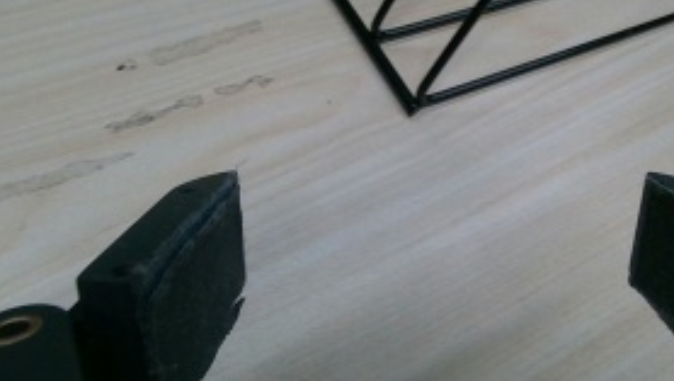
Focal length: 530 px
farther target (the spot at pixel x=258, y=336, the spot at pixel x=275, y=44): The spot at pixel x=275, y=44
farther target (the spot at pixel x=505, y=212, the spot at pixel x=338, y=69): The spot at pixel x=338, y=69
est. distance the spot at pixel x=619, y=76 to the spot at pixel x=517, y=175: 7 centimeters
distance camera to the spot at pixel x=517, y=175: 16 centimeters
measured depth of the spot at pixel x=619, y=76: 18 centimeters
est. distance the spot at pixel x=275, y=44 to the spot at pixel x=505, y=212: 10 centimeters
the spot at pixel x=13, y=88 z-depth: 18 centimeters
